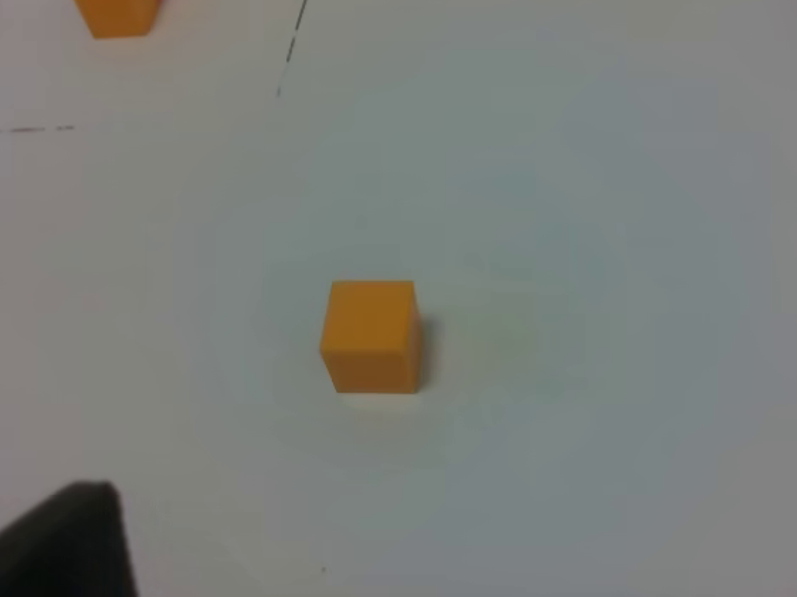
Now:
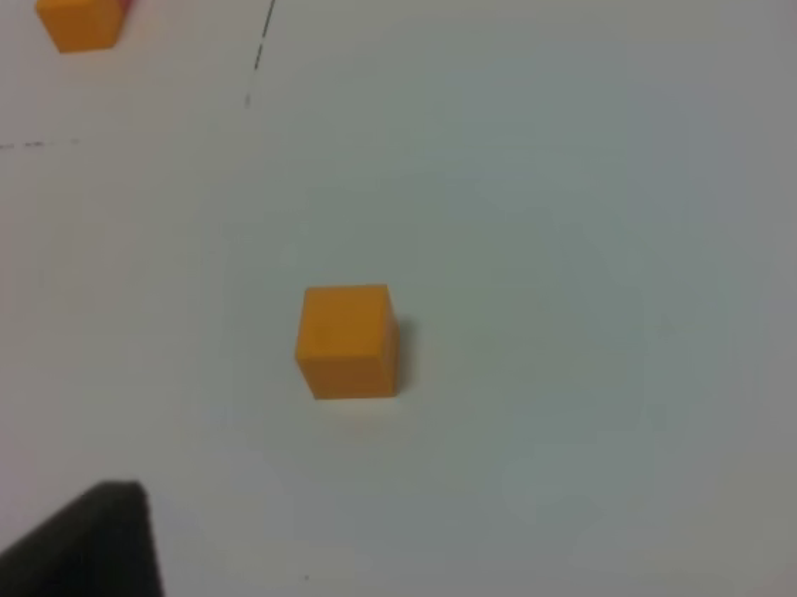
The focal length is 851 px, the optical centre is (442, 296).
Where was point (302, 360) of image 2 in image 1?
[326, 354]
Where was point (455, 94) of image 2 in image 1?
[486, 92]
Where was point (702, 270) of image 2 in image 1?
[729, 278]
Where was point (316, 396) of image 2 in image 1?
[338, 389]
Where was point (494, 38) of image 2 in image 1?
[526, 38]
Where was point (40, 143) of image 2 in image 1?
[72, 128]
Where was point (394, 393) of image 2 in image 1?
[416, 389]
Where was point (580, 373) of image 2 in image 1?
[603, 377]
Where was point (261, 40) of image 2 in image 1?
[294, 32]
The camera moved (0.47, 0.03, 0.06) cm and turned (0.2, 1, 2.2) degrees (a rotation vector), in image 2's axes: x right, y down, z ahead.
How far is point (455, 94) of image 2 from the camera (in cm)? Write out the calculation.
Same point in image 1: (486, 92)
Lens distortion: small
Without the rotation = (486, 92) rotated by (-0.2, -1, -2.2) degrees = (463, 94)
Disparity in x = 463 - 455 = 8 px, too small to triangulate
Depth by eye ≈ 55.1 cm
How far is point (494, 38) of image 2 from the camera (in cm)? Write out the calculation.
Same point in image 1: (526, 38)
Lens distortion: small
Without the rotation = (526, 38) rotated by (-0.2, -1, -2.2) degrees = (501, 39)
Disparity in x = 501 - 494 = 7 px, too small to triangulate
Depth by eye ≈ 58.1 cm
